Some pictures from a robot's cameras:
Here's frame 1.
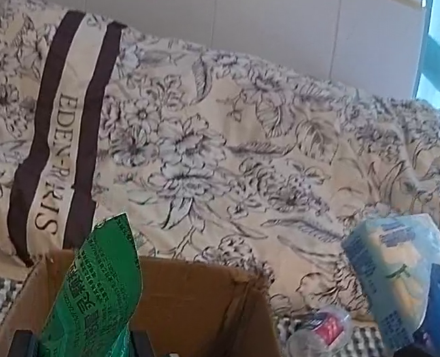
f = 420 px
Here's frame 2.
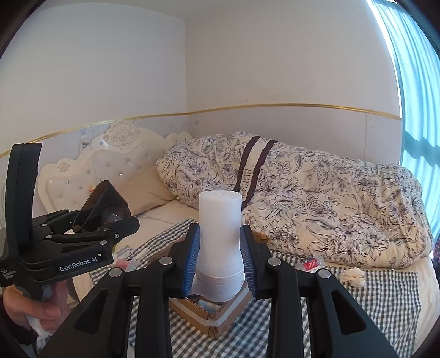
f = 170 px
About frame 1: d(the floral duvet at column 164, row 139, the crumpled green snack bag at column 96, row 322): 0.701 m.
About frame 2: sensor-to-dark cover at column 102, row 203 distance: 0.151 m.
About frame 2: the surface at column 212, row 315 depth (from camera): 0.235 m.
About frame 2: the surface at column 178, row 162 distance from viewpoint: 0.996 m.
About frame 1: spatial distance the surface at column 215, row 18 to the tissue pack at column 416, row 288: 1.212 m.
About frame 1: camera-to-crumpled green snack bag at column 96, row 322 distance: 0.096 m.
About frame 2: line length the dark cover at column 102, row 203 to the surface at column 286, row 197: 0.741 m.
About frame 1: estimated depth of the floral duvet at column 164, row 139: 0.785 m.
